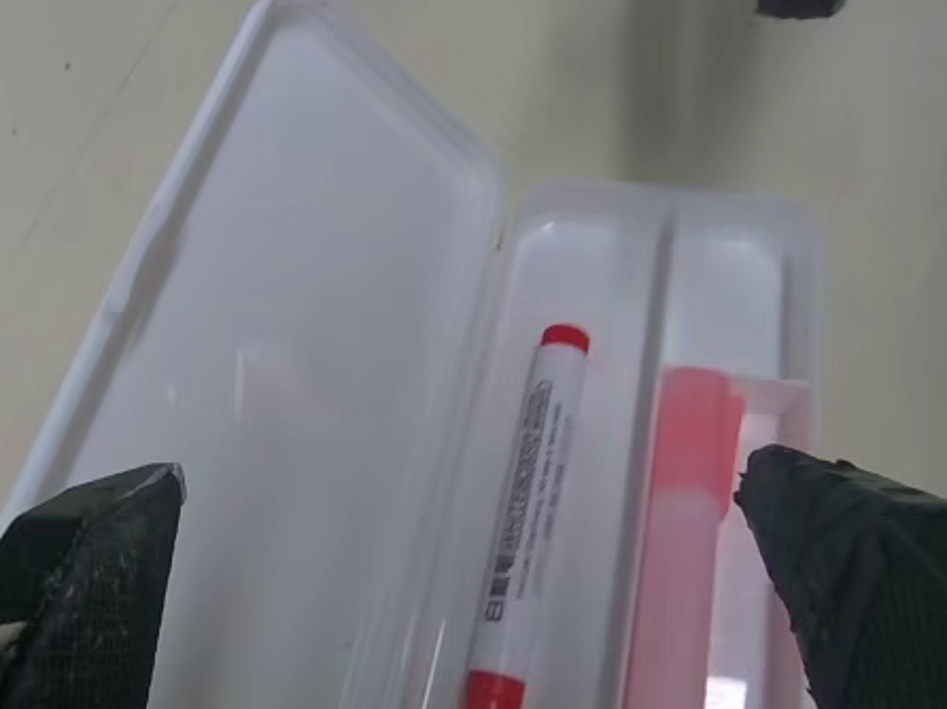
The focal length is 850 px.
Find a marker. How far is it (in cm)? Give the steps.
Position in the image: (508, 616)
Endpoints: (488, 570), (540, 580)
Size in the image = sqrt((540 - 488)**2 + (580 - 570)**2) = 53 px
Real size ~ 1.3 cm
Distance = focal length * real size / size in the image = 850 * 1.3 / 53 = 20.8 cm
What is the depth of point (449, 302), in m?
0.238
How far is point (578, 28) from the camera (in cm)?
31.0
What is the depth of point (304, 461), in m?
0.196
